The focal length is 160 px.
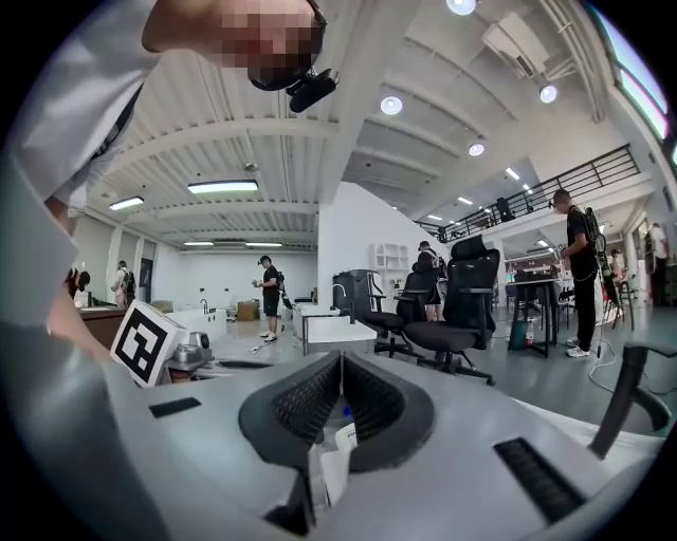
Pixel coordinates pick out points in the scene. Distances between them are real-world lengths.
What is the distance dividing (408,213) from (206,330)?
9.17 m

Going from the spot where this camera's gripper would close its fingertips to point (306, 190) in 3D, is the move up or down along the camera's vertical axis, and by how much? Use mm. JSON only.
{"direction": "up", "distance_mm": 1524}

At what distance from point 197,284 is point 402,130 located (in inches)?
340.05

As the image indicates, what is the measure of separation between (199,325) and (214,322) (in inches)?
20.73

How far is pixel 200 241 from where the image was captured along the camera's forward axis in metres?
4.09

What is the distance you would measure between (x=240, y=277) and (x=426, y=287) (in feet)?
17.69

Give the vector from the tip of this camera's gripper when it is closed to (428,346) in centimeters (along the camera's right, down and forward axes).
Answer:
(51.5, 38.4, 72.5)

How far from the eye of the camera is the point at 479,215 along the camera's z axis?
4.98 meters

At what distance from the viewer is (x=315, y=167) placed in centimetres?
208.4

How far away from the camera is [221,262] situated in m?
4.63

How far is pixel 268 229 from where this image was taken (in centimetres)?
431.5

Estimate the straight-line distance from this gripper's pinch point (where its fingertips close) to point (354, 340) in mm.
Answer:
814

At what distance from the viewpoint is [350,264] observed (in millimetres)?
3463

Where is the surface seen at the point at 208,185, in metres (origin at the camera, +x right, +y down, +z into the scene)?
(-1.933, -1.257, 1.721)

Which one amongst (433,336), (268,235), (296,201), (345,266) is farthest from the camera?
(268,235)

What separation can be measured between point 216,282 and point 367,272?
16.848ft

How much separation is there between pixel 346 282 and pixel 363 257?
138.7cm

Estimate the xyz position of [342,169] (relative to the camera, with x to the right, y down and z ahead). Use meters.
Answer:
(-0.014, -1.340, 1.861)

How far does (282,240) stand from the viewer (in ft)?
15.55

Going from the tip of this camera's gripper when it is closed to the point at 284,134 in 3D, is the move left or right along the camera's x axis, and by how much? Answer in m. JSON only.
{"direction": "left", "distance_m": 0.624}

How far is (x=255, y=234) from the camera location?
423.8 centimetres

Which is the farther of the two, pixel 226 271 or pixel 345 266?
pixel 226 271

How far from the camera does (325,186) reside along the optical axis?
2.23m

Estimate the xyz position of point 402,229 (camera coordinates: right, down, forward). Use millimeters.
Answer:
(1557, -1125, 3974)

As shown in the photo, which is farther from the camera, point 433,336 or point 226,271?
point 226,271

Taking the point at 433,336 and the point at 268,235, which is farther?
the point at 268,235

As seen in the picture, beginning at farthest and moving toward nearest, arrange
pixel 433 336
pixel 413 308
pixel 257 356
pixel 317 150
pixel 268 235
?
pixel 268 235
pixel 257 356
pixel 317 150
pixel 413 308
pixel 433 336
